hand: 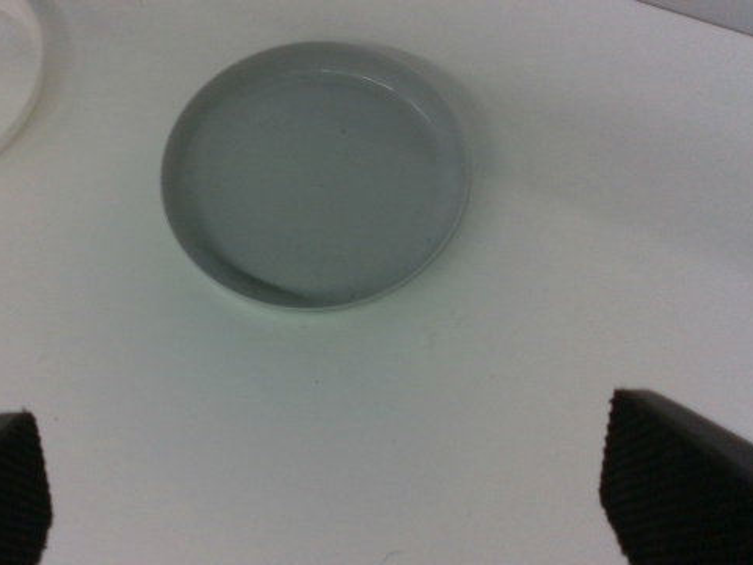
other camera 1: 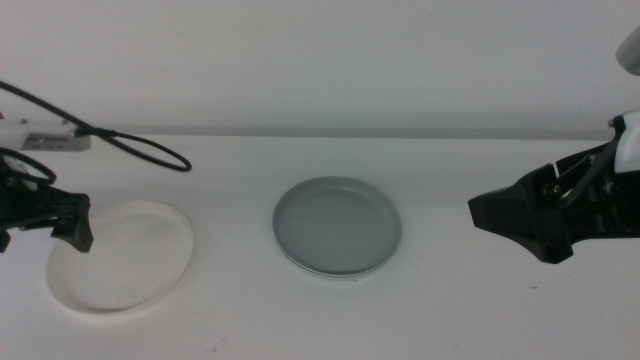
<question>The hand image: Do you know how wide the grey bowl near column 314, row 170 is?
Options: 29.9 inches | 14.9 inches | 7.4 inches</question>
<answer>7.4 inches</answer>
